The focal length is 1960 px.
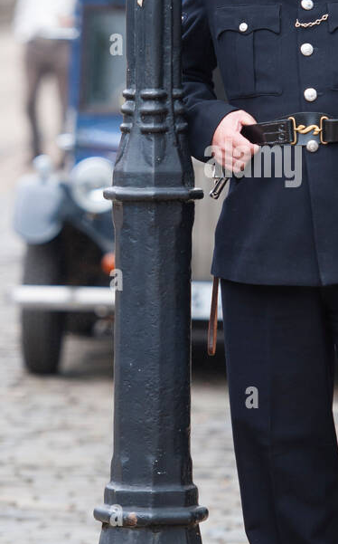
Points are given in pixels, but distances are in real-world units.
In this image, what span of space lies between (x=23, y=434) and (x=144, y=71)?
3549 mm

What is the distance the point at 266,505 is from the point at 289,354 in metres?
0.34

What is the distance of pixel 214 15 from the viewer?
4202mm

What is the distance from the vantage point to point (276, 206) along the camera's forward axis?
4121mm

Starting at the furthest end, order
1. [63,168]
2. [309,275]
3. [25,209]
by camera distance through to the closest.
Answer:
[63,168] → [25,209] → [309,275]

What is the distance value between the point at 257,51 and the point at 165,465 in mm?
909

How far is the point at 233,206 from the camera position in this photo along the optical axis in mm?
4195

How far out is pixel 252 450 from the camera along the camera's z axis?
4219 millimetres

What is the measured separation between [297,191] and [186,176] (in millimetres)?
270

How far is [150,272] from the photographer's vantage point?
4207mm

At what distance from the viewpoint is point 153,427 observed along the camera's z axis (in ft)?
13.9

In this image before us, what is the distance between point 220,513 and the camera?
6478mm

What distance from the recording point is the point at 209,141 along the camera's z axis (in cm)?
414

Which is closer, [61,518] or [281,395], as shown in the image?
[281,395]

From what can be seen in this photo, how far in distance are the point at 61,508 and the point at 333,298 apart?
8.39ft

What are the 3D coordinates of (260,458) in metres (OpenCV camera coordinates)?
(0.20, 0.40, 4.22)

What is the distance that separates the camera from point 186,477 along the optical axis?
168 inches

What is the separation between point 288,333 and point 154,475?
0.42m

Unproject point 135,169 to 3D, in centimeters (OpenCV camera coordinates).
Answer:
(-7, -22, 421)

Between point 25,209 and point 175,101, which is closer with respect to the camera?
point 175,101

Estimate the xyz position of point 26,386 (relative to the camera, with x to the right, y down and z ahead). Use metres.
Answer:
(-0.60, 0.49, 8.40)

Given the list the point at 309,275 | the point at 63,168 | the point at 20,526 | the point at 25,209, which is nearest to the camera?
the point at 309,275

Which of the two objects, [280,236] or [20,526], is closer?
[280,236]
